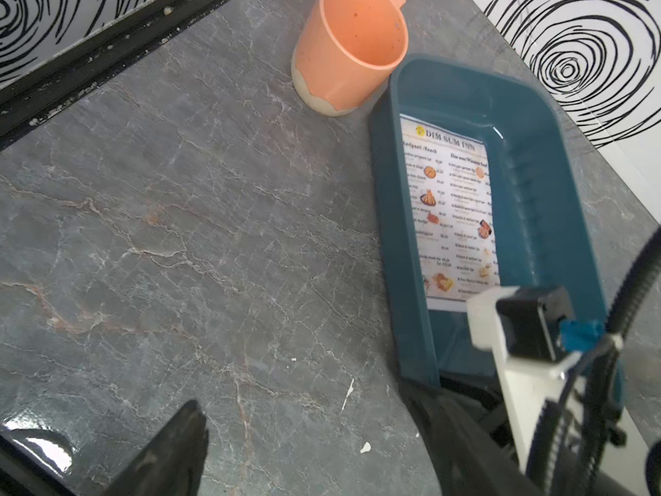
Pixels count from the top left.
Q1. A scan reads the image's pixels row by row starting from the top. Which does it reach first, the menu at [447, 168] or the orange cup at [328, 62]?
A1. the orange cup

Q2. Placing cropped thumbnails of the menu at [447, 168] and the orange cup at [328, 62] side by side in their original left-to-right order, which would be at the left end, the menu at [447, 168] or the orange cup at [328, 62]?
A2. the orange cup

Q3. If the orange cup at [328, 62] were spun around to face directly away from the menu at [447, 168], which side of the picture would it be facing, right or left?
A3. left

